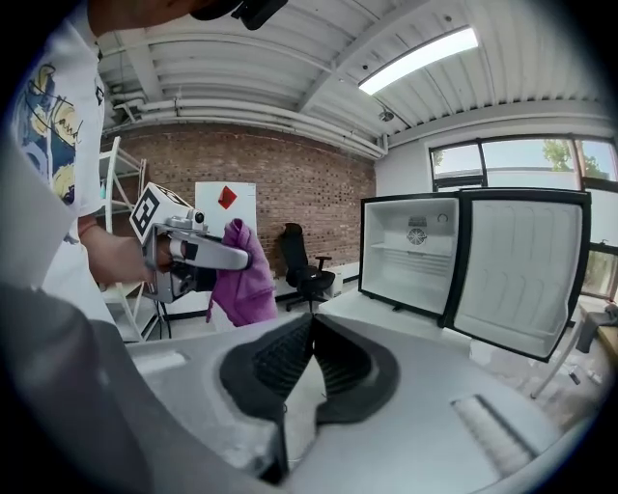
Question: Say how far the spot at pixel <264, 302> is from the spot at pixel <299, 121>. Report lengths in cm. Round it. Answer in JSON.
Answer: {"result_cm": 217}

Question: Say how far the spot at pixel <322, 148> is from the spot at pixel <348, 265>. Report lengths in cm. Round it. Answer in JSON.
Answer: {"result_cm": 202}

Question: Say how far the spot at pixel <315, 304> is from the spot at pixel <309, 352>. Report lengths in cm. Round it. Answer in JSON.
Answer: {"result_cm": 177}

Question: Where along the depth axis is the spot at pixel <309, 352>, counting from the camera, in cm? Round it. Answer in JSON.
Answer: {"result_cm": 10}

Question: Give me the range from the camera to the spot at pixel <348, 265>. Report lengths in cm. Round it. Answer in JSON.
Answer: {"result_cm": 253}

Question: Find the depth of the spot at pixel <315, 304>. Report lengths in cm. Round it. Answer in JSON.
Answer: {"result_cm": 173}

